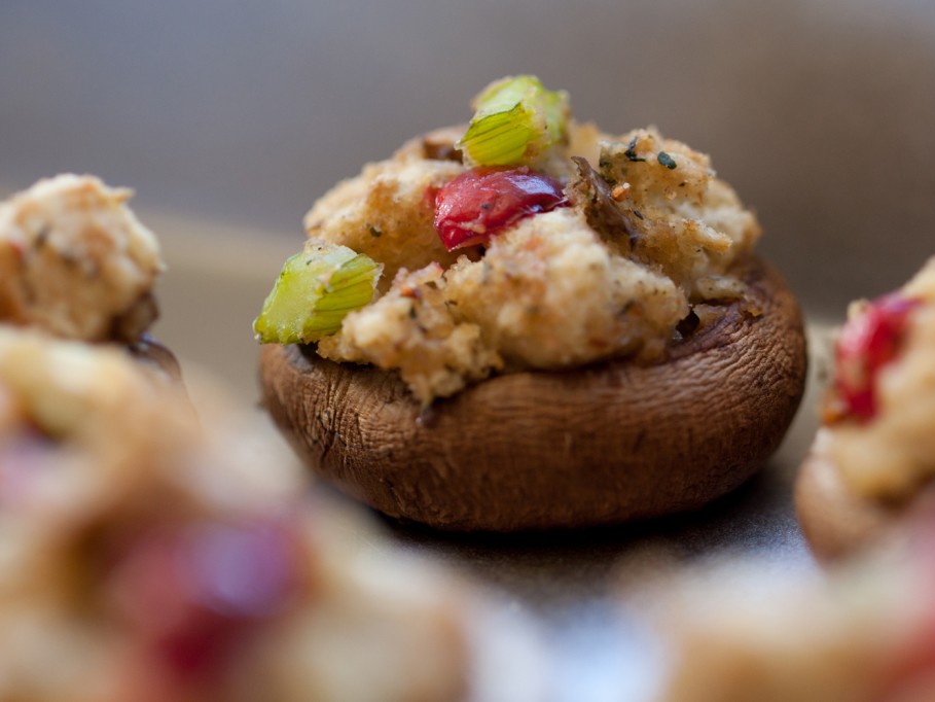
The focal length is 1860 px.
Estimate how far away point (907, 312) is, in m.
0.13
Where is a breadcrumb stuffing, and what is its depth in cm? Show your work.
Pixel: (535, 260)
Endpoints: (320, 343), (756, 229)
Span in the image = √((756 − 320)² + (343 − 229)²) = 451 px
Physical span ≈ 3.7 cm
Depth = focal length × physical span / span in the image = 1860 × 3.7 / 451 = 15.3 cm
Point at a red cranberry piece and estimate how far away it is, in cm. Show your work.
Pixel: (207, 588)
Endpoints: (129, 622), (297, 549)
Span in the image = √((297 − 129)² + (622 − 549)²) = 183 px
Physical span ≈ 1.1 cm
Depth = focal length × physical span / span in the image = 1860 × 1.1 / 183 = 11.2 cm
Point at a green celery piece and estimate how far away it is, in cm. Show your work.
Pixel: (316, 293)
Endpoints: (256, 338), (367, 256)
Span in the image = √((367 − 256)² + (338 − 256)²) = 138 px
Physical span ≈ 1.1 cm
Depth = focal length × physical span / span in the image = 1860 × 1.1 / 138 = 14.8 cm
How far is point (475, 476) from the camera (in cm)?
15.0
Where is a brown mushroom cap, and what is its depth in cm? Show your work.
Pixel: (555, 425)
Endpoints: (302, 454), (799, 399)
Span in the image = √((799 − 302)² + (454 − 399)²) = 500 px
Physical span ≈ 4.1 cm
Depth = focal length × physical span / span in the image = 1860 × 4.1 / 500 = 15.3 cm
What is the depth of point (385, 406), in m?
0.15
